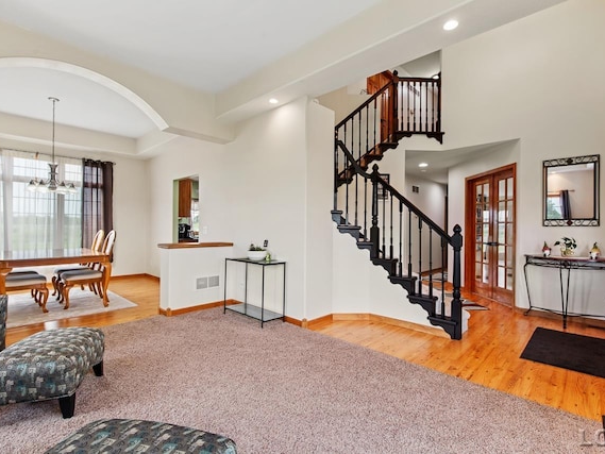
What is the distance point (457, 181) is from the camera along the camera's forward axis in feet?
19.7

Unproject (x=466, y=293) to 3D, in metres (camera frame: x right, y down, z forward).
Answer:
(2.94, 1.20, 5.48)

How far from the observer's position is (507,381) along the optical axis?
2.38 metres

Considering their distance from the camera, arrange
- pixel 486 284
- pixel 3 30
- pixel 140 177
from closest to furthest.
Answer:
pixel 3 30, pixel 486 284, pixel 140 177

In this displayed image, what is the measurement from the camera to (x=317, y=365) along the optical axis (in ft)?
8.72

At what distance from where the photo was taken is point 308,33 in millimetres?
3062

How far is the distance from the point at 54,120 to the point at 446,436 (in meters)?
7.08

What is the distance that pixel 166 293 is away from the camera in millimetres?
4171

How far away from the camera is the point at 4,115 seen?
5.21 metres

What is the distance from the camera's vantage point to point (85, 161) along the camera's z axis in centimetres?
654

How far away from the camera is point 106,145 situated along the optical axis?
6432 mm

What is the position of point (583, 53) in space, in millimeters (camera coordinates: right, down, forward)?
(3536, -2182, 3796)

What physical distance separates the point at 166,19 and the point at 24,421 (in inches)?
128

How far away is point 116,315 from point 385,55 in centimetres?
447

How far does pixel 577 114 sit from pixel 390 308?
3427 millimetres

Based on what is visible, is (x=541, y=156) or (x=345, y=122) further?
(x=345, y=122)

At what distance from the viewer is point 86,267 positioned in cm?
563

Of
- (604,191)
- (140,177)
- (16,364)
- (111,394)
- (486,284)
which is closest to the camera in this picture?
(16,364)

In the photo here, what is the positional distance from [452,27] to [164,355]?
12.0ft

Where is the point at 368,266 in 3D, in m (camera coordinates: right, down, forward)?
(0.85, 0.50, 3.98)

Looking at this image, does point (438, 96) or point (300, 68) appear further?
point (438, 96)

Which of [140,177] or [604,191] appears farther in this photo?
[140,177]

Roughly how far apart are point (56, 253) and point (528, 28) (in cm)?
746
